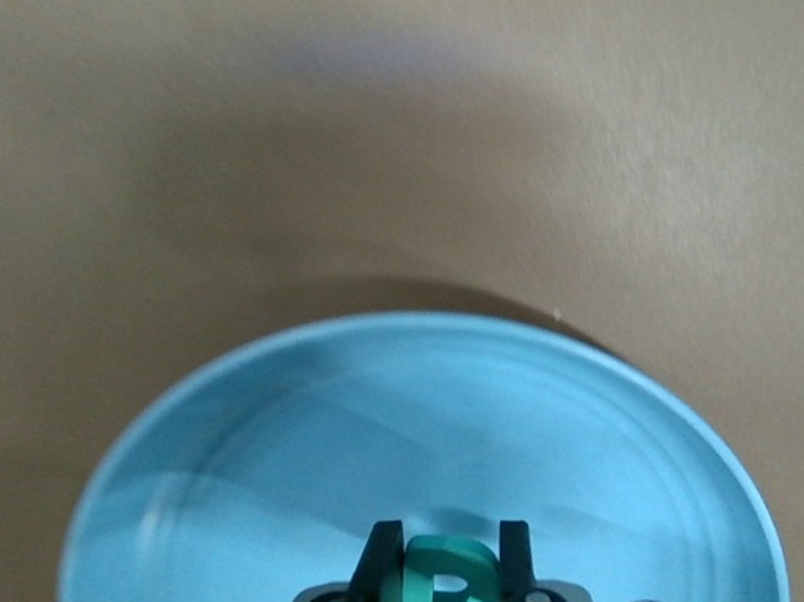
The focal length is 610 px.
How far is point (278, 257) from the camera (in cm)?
15.7
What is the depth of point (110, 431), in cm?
17.1
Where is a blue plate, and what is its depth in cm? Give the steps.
Pixel: (242, 494)
Endpoints: (82, 499), (758, 493)
Span in pixels = sqrt((758 - 82)^2 + (499 - 493)^2) = 676 px
Physical span ≈ 17.1 cm
Distance from the camera = focal length * physical span / span in pixels = 610 * 17.1 / 676 = 15.4 cm
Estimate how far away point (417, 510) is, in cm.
17.6
